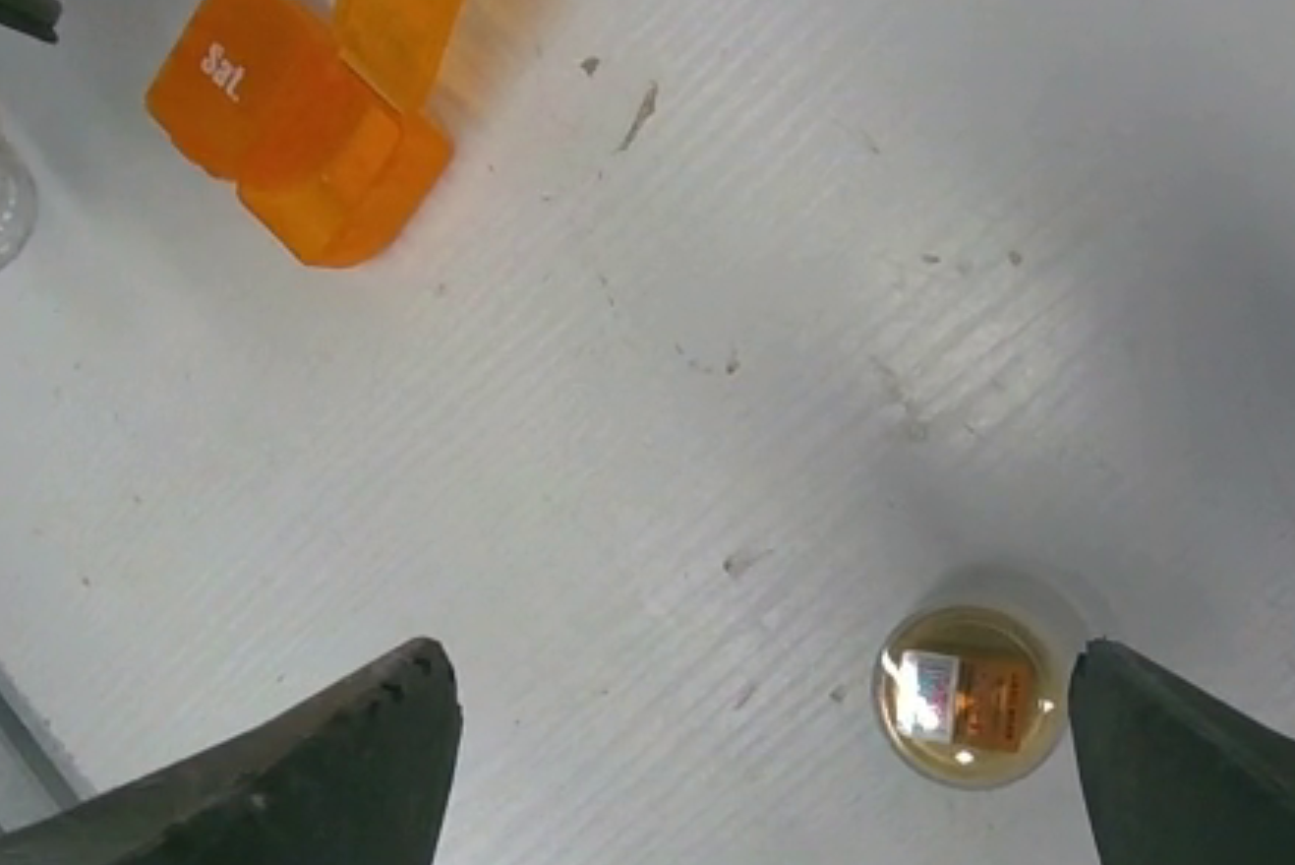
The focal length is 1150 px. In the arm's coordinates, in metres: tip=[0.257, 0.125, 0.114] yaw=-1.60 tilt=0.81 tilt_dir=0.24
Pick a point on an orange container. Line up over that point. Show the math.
Orange container: at (299, 92)
Where the gripper would land: (896, 560)
Gap right in the picture ≈ -0.126 m
Gap up in the picture ≈ 0.099 m
Picture right, in the arm's axes = (cos(yaw), sin(yaw)) = (cos(-1.60), sin(-1.60)) = (-0.029, -1.000)
Picture up, in the arm's axes = (-sin(yaw), cos(yaw)) = (1.000, -0.029)
Move = gap right × picture right + gap up × picture up = -0.126 × (-0.029, -1.000) + 0.099 × (1.000, -0.029) = (0.103, 0.123) m
New position = tip + move = (0.257, 0.125) + (0.103, 0.123) = (0.360, 0.248) m
Distance to move = √(0.103² + 0.123²) = 0.160 m
Already lined up (within 0.02 m)? 0.160 ≥ 0.02, so no
